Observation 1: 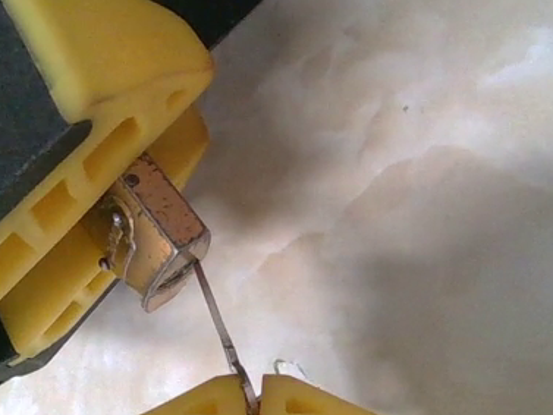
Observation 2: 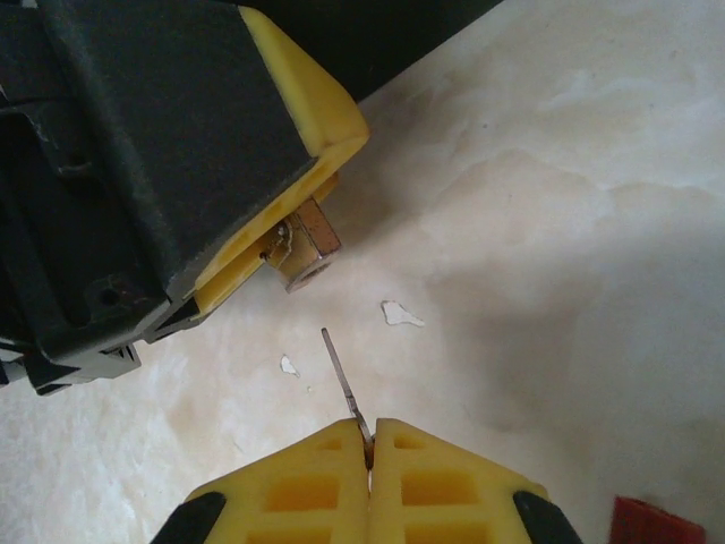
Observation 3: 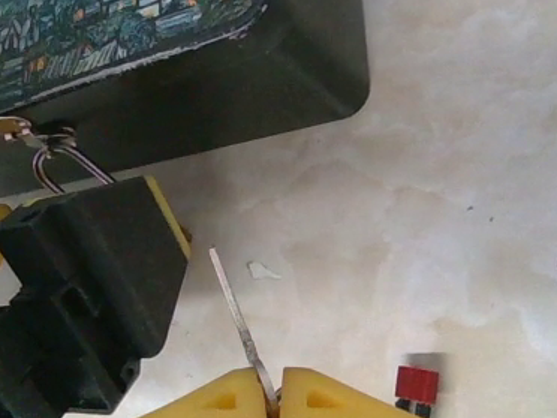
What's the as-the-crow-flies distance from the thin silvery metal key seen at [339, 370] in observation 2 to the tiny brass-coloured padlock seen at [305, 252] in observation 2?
1.7 in.
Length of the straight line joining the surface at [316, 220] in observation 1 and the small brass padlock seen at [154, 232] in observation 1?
1.5 in.
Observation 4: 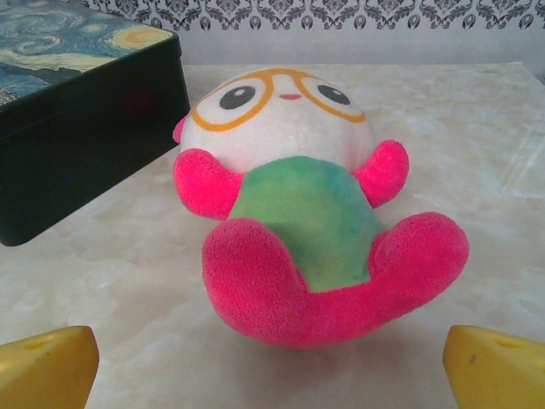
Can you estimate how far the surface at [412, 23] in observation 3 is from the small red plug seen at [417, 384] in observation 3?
5.4 in.
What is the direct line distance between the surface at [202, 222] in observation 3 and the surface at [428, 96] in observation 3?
4.4 in.
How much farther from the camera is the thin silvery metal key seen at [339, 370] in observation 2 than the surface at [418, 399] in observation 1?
1.6 in.
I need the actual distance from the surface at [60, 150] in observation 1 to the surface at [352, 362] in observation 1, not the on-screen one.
2.7 in.
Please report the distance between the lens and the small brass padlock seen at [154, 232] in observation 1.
3.8 in.
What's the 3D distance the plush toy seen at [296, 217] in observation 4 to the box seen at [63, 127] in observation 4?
6.5 in.
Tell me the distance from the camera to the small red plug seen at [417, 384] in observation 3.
7.9 in.
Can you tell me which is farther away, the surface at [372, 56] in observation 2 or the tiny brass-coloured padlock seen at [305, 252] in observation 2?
The surface at [372, 56] in observation 2.
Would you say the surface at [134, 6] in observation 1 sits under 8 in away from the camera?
Yep.
